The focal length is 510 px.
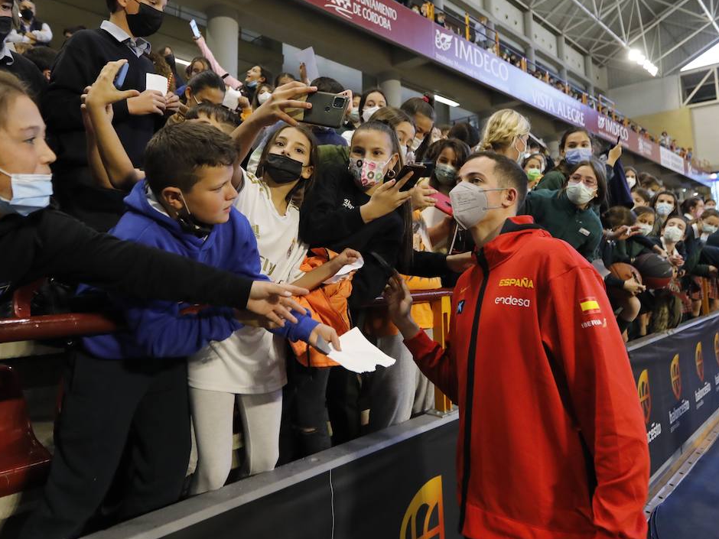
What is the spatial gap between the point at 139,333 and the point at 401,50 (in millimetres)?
11974

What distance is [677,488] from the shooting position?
4618 millimetres

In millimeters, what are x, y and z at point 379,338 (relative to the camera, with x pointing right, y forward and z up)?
(79, 2261, -298)

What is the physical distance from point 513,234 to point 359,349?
1.98 ft

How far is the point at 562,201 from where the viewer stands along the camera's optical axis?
352cm

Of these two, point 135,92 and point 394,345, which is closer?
point 135,92

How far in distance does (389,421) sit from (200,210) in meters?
1.23

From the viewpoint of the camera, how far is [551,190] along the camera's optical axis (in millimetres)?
3695

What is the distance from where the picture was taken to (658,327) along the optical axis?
16.5ft

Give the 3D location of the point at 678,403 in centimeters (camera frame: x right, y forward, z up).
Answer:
(261, 464, -111)

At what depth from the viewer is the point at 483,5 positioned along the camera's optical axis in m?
19.4

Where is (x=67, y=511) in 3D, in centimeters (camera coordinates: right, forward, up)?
(-73, 121, -60)

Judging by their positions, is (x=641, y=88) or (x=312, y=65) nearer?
(x=312, y=65)

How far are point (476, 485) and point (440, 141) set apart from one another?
2078mm

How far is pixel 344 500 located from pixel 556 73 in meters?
26.2

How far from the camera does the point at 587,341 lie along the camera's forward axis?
4.75 ft

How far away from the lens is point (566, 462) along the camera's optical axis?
4.83 ft

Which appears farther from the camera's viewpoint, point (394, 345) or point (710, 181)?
point (710, 181)

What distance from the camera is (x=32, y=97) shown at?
3.77ft

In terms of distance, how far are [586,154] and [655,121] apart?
96.7ft

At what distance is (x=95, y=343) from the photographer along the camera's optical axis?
1.28 m

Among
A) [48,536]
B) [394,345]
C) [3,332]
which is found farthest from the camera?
[394,345]

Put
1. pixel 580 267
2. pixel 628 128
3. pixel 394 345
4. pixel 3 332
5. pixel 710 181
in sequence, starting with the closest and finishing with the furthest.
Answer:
pixel 3 332 → pixel 580 267 → pixel 394 345 → pixel 628 128 → pixel 710 181
